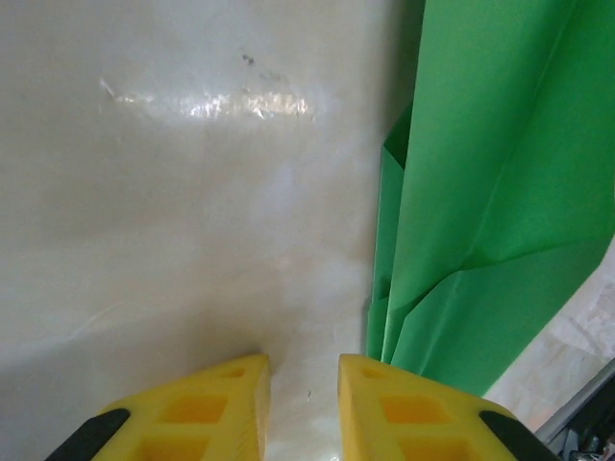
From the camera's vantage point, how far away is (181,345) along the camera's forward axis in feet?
0.256

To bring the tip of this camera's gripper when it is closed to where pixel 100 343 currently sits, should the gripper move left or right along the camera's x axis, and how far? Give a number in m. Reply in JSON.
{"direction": "left", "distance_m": 0.038}

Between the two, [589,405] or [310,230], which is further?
[589,405]

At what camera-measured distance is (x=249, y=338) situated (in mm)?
88

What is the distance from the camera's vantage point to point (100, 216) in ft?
0.206

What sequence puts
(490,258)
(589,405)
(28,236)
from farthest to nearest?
(589,405), (490,258), (28,236)

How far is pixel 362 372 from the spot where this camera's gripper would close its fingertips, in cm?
1.9

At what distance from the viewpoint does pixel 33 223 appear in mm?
58

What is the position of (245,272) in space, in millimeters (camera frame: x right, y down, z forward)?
(-12, 8, 82)

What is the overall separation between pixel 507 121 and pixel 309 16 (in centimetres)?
6.5

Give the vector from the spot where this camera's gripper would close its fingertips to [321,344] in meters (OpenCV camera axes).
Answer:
(0.005, -0.004, 0.008)

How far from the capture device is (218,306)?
81 millimetres

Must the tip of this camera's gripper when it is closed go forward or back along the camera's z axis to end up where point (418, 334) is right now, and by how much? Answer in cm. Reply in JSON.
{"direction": "forward", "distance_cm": 2.4}

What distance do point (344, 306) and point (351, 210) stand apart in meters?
0.027

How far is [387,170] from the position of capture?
9.6 centimetres

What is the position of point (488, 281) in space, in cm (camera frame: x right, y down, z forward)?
(5.8, 1.5, 11.5)

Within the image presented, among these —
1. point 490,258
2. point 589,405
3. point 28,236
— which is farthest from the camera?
point 589,405

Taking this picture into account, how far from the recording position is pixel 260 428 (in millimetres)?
81

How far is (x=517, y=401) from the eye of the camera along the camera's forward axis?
0.205 meters

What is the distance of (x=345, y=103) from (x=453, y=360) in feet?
0.295

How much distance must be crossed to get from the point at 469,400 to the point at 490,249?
0.060 metres

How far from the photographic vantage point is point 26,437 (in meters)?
0.066

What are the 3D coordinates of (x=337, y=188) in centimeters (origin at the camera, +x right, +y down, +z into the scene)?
(0.9, -1.1, 9.0)

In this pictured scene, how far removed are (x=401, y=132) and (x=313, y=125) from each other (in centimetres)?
2.7

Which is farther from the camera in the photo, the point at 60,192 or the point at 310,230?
the point at 310,230

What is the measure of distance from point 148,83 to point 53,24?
1.4 centimetres

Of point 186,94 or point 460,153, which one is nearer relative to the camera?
point 186,94
